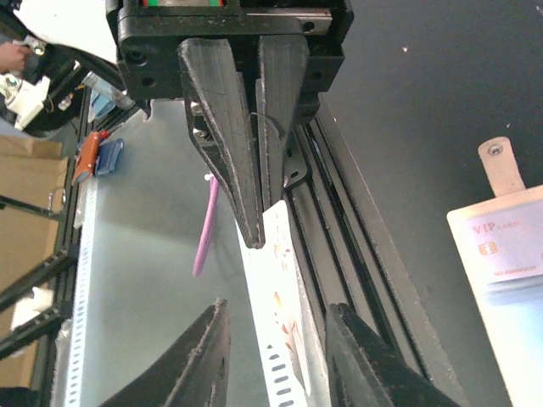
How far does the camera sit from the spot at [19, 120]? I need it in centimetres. 113.4 cm.
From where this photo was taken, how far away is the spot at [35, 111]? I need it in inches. 43.3 in.
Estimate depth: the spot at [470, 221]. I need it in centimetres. 28.4 cm.
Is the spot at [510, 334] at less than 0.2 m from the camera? No.
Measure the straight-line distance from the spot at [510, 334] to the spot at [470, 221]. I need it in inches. 3.6 in.
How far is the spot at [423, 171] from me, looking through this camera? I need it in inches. 12.9 in.
